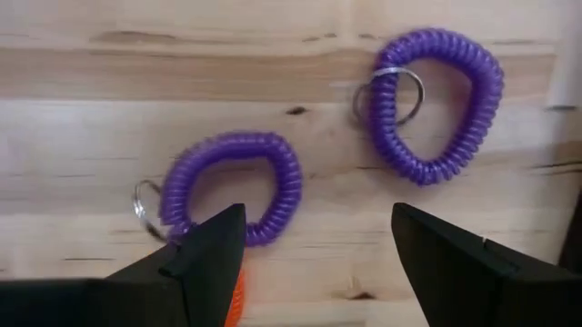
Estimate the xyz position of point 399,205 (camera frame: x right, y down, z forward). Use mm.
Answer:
(37, 15, 105)

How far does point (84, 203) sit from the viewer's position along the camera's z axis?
0.118 meters

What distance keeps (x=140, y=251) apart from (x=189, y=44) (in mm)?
87

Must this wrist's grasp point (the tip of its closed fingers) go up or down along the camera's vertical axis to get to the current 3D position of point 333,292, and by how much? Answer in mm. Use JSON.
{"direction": "down", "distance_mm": 42}

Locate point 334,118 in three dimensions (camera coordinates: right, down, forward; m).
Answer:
(0.014, -0.018, 0.114)

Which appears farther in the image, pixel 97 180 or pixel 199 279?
pixel 97 180

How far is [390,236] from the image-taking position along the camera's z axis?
0.131 m

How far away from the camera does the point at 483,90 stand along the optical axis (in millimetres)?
106

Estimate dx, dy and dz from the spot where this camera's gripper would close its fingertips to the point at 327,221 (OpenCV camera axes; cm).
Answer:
(0.3, 0.6, 1.8)

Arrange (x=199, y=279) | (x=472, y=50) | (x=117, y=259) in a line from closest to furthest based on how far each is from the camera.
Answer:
(x=199, y=279) < (x=472, y=50) < (x=117, y=259)

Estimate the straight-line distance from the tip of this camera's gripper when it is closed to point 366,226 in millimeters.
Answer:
30

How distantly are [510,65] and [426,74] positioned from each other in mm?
34

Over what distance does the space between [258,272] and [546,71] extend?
14.3cm

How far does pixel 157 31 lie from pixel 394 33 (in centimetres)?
8.4

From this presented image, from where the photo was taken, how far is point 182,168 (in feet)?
0.352

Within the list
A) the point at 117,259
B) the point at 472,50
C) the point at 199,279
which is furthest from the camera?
the point at 117,259

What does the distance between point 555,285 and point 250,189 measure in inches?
3.71

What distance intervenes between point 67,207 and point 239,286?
77 mm

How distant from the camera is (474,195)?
128 mm

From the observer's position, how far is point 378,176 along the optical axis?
0.122 meters

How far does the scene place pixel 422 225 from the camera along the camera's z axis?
3.40 inches

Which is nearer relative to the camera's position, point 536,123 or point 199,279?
point 199,279

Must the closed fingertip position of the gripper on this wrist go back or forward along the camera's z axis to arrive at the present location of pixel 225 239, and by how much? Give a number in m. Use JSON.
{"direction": "back", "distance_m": 0.029}

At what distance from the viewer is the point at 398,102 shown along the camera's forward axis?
0.112 metres

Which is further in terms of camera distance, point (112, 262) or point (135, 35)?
point (112, 262)

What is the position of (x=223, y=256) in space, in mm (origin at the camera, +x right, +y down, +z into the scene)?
(-20, 25, 79)

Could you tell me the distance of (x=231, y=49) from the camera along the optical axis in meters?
0.105
